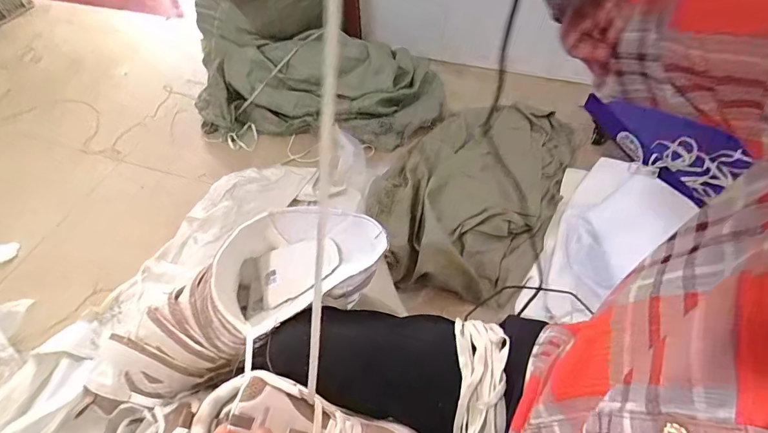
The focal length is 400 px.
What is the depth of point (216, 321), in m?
0.490
